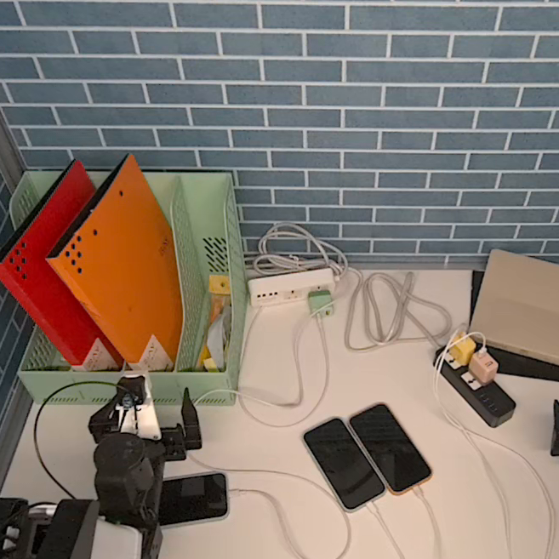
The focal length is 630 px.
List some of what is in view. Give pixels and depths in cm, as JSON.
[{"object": "red folder", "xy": [26, 265], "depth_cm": 84.0}, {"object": "green file organizer", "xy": [31, 191], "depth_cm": 100.2}]
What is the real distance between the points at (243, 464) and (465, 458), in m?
0.347
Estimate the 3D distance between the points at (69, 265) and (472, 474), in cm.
66.0
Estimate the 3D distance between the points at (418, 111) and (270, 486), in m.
0.635
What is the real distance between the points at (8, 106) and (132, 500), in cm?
68.6
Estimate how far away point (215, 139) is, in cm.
105.2
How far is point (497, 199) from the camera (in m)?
1.146
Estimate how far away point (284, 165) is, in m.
1.092
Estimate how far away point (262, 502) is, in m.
0.930
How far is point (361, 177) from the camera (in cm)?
110.8
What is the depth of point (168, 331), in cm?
103.6
